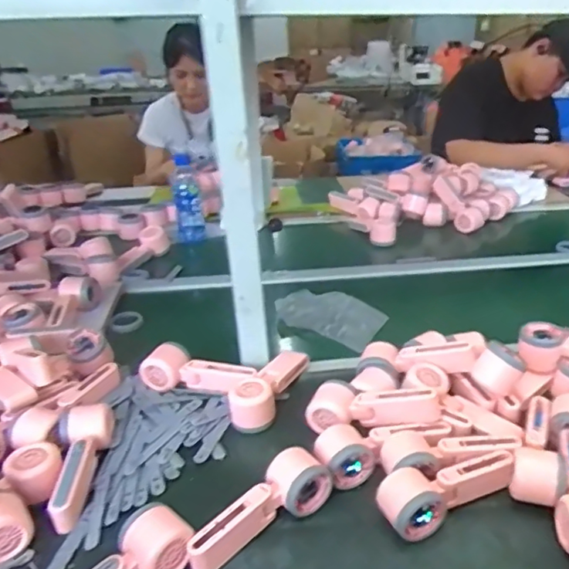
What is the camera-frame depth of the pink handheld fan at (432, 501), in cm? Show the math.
Edge pixels: (392, 528), (511, 451)
Actual size across the line of sight ≈ 16.0 cm
Apparent size = √((511 - 392)² + (528 - 451)²) = 142 px
Focal length ≈ 560 px
Distance = focal length · actual size / apparent size = 560 · 16.0 / 142 = 63.1 cm
